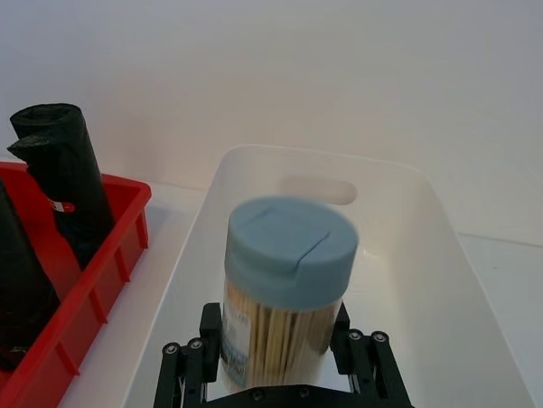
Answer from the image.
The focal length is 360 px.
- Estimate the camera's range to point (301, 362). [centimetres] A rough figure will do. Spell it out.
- Thirteen centimetres.
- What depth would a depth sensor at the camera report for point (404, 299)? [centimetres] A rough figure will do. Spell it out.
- Thirty-three centimetres.
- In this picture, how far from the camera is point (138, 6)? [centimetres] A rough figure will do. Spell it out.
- Thirty-four centimetres.
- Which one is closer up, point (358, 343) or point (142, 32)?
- Point (358, 343).
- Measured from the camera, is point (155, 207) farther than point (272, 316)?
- Yes.
